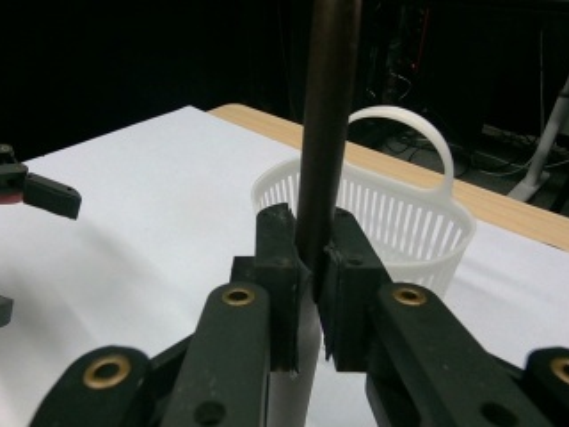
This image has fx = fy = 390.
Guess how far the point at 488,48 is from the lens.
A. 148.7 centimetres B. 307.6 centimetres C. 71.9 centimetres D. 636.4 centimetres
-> A.
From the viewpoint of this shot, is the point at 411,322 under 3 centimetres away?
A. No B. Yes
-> A.
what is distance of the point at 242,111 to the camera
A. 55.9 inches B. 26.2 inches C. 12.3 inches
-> B.
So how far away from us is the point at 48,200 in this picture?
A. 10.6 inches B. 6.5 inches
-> A.
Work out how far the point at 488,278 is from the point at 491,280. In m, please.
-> 0.003 metres
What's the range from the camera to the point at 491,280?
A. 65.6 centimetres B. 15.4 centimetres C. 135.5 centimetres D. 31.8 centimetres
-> D.
